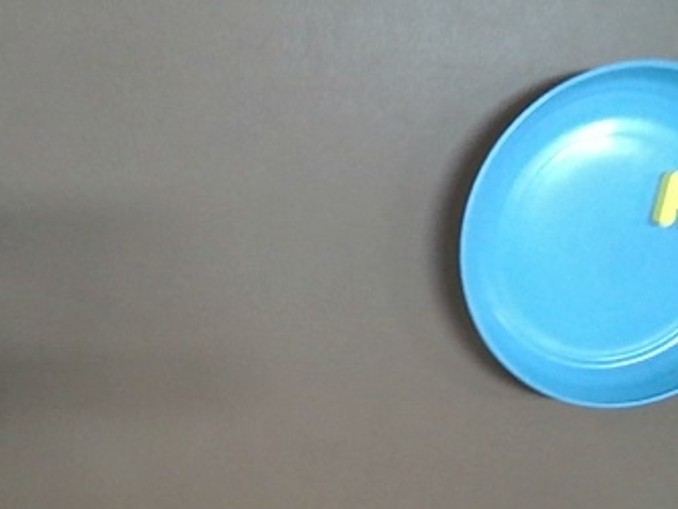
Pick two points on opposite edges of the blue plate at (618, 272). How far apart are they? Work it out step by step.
Real span: about 19.6 cm
Edges: (629, 63), (629, 404)
Span in pixels = 404 - 63 = 341 px
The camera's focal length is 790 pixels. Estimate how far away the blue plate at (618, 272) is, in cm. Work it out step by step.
Depth = focal length * real span / span in pixels = 790 * 19.6 / 341 = 45.4 cm
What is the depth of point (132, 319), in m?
0.443
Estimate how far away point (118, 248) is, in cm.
43.4
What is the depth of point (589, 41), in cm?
43.6
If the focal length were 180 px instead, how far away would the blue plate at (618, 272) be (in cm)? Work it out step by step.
Depth = focal length * real span / span in pixels = 180 * 19.6 / 341 = 10.3 cm
